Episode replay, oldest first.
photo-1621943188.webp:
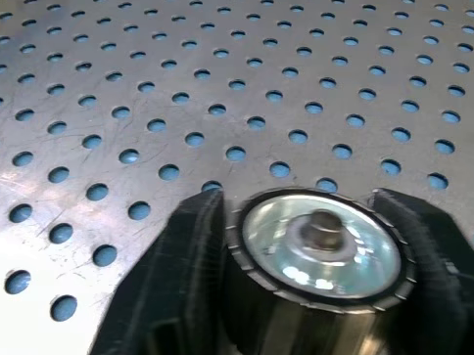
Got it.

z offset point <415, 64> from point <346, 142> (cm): 2.7
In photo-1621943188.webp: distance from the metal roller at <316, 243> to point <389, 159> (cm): 6.8
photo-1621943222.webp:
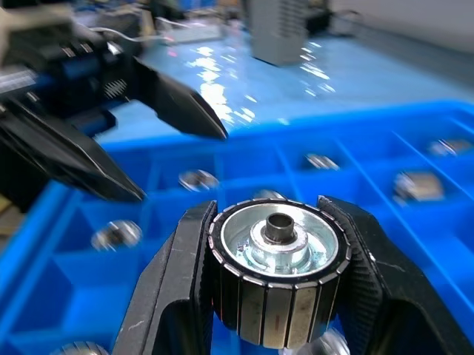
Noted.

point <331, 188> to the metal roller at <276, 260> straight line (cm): 16.3
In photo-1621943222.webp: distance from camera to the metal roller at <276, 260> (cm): 6.9
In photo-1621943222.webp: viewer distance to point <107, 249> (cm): 17.2
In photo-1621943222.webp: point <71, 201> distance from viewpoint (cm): 20.9
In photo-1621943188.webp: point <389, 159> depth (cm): 12.9
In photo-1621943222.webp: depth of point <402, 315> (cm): 5.8
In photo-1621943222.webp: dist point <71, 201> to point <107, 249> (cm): 6.1
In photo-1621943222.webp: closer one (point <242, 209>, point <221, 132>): point <242, 209>
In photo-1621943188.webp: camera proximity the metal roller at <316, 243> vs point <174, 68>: metal roller at <316, 243>
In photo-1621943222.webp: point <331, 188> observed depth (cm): 21.8
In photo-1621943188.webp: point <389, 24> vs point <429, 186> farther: point <389, 24>
